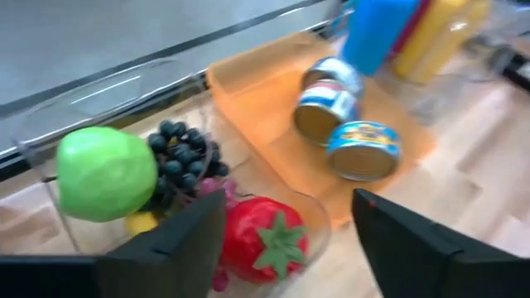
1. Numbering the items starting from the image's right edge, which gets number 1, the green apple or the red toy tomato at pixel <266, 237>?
The red toy tomato.
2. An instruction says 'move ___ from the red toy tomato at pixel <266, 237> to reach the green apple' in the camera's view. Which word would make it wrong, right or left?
Right.
